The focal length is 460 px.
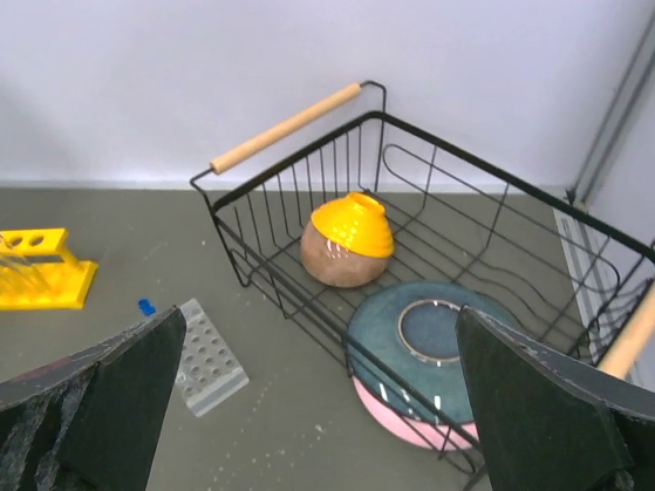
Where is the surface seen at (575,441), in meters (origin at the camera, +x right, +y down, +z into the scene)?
(0.043, 0.034, 0.078)

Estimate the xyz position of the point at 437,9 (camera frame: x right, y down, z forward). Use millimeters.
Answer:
(138, -295, 575)

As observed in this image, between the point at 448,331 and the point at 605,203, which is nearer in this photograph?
the point at 448,331

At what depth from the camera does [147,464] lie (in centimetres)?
11.8

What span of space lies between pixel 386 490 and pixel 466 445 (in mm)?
100

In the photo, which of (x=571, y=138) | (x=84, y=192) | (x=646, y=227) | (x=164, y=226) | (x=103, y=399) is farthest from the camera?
(x=84, y=192)

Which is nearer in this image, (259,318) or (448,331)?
(448,331)

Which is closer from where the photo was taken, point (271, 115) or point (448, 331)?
point (448, 331)

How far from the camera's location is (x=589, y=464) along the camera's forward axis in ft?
0.241

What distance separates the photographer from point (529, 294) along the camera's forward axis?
2.029 feet

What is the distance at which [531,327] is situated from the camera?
0.588 metres

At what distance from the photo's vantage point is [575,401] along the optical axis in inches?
3.05

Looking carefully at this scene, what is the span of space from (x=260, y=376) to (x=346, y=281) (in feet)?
0.542

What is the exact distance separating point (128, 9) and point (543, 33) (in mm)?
545

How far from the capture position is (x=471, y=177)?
752mm

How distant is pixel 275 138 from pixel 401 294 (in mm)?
254

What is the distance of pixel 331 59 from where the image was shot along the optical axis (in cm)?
64.0

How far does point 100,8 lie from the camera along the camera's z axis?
62.0 centimetres

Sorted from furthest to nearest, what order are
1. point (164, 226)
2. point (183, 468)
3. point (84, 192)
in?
point (84, 192) > point (164, 226) > point (183, 468)

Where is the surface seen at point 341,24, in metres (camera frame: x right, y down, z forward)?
(0.018, -0.290, 0.602)

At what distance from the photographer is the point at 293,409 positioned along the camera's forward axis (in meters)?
0.548

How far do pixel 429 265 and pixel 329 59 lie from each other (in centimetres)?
32.2

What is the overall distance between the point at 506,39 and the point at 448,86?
0.094m
